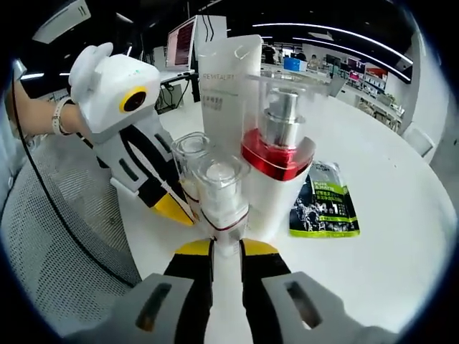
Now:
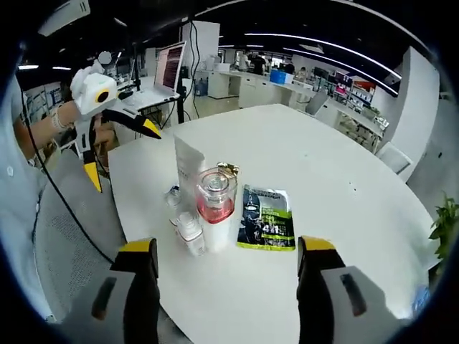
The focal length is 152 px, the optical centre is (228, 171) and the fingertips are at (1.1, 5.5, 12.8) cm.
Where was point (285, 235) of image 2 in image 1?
[346, 216]
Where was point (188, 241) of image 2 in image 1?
[222, 231]
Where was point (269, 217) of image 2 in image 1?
[324, 193]
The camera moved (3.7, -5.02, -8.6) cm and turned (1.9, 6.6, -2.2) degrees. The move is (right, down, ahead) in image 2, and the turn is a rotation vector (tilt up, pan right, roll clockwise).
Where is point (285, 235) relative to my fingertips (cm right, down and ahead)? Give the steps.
In image 1: (346, 216)
Lens distortion: too large to triangulate
Depth: about 26.8 cm
Right of the camera: about 11.6 cm
Down from the camera: about 12.7 cm
Offset = (right, down, depth) - fingertips = (11.6, 12.7, 26.8) - (1.1, 5.5, 12.8) = (10.5, 7.2, 14.0) cm
Is that point where the fingertips would close? no
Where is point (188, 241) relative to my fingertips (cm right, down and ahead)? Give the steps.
In image 1: (222, 231)
Lens distortion: too large to triangulate
Depth: about 18.1 cm
Right of the camera: about -5.2 cm
Down from the camera: about 9.3 cm
Offset = (right, down, depth) - fingertips = (-5.2, 9.3, 18.1) - (1.1, 5.5, 12.8) = (-6.3, 3.8, 5.3) cm
Is that point where the fingertips would close? no
